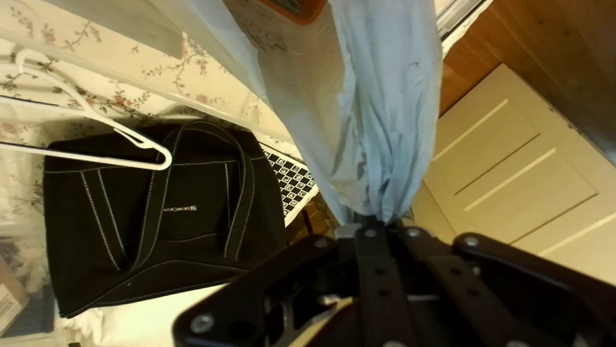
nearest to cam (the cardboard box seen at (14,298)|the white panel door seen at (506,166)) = cardboard box
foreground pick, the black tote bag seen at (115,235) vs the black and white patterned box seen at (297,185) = black tote bag
